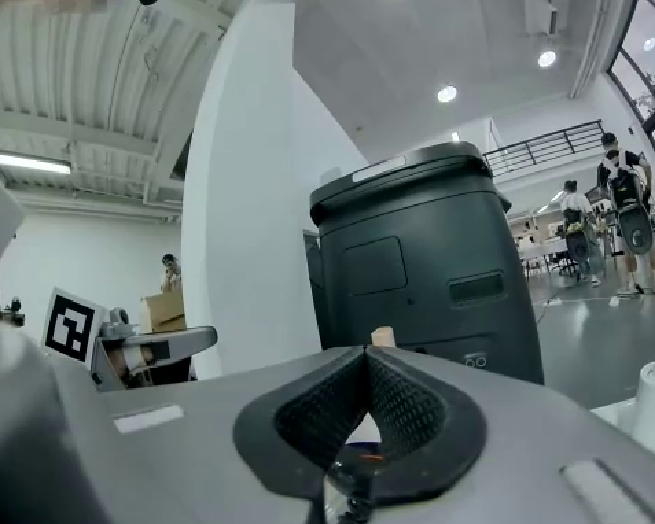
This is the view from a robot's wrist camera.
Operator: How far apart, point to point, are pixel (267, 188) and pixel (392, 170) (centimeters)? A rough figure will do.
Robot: It comes to 29cm.
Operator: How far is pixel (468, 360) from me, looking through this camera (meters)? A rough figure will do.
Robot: Looks like 0.36m.
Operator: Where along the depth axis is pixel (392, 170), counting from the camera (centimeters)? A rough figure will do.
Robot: Close to 41cm.
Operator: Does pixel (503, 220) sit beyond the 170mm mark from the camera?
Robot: yes
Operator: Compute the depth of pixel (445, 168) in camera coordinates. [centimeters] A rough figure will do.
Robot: Roughly 40cm.
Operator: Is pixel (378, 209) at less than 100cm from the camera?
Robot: yes
